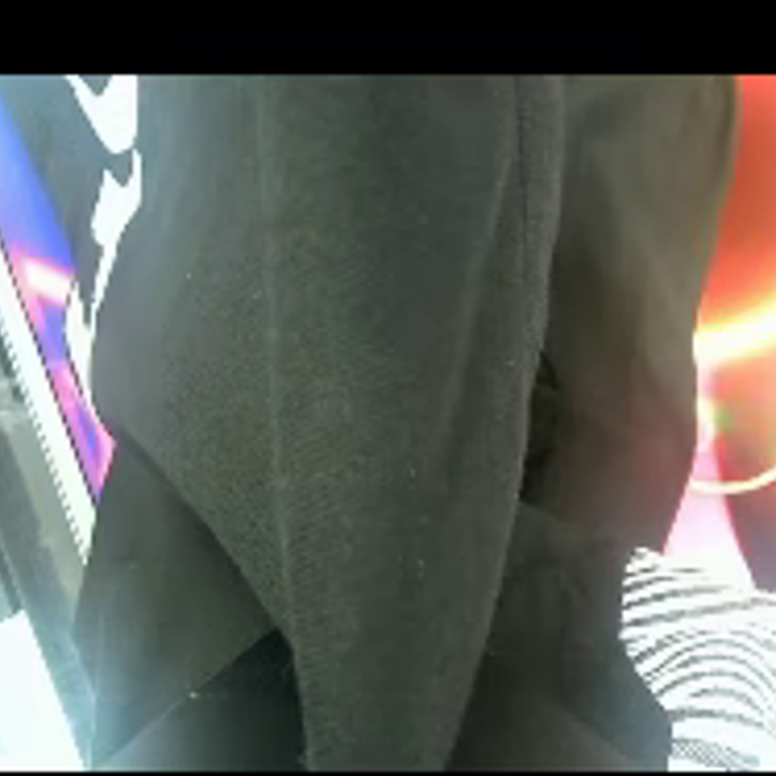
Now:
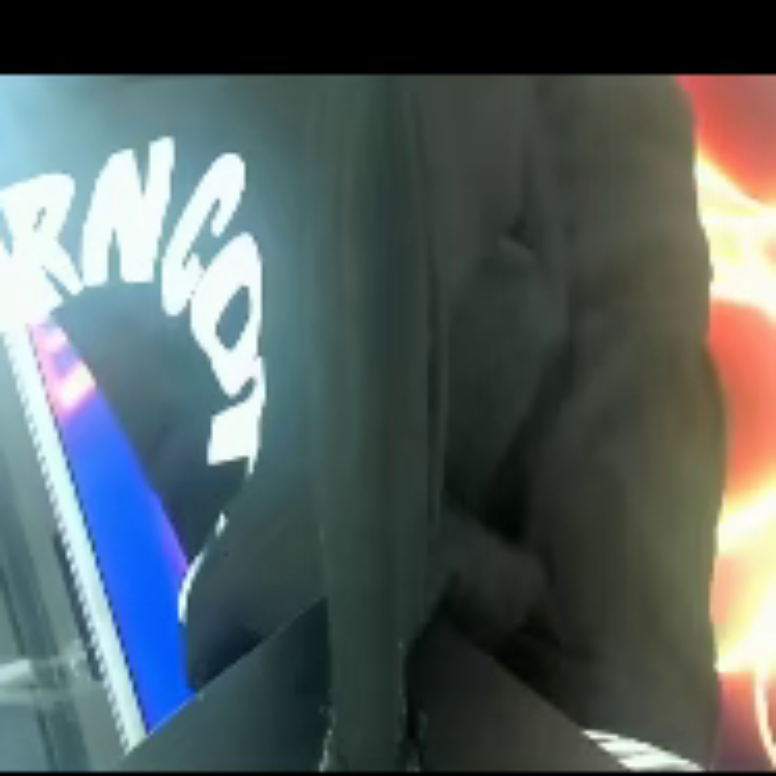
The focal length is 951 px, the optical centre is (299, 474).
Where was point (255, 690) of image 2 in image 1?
on the gripper
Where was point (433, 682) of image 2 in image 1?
on the gripper
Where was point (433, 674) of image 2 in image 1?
on the gripper
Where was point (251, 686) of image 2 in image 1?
on the gripper
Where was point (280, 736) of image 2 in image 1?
on the gripper
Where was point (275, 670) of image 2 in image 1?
on the gripper
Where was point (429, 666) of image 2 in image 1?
on the gripper
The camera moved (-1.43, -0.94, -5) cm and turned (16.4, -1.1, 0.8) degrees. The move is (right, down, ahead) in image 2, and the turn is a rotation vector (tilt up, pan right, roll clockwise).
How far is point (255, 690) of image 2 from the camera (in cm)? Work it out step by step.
In image 1: it moves with the camera, so can't triangulate
Estimated depth ≈ 11.8 cm
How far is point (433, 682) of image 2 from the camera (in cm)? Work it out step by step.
In image 1: it moves with the camera, so can't triangulate
Estimated depth ≈ 12.5 cm
